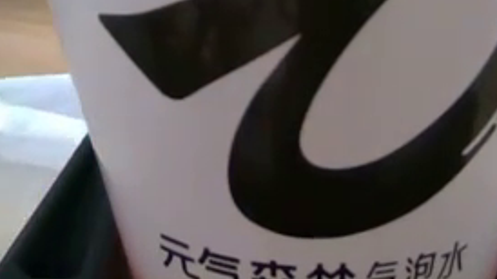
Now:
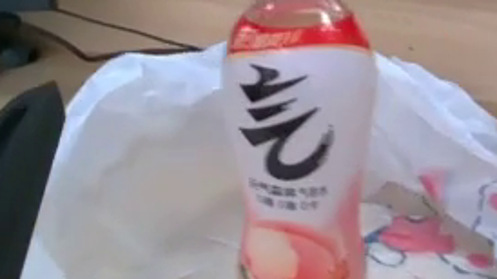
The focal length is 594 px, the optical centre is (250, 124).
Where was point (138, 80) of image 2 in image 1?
out of view
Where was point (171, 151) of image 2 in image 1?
out of view
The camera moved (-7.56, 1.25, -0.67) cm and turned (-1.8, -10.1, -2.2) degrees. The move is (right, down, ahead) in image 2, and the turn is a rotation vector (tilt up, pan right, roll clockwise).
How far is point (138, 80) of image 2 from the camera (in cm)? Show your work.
In image 1: out of view, so can't triangulate
Depth by eye ≈ 33.0 cm
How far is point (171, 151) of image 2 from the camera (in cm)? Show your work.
In image 1: out of view, so can't triangulate
Depth by eye ≈ 37.7 cm
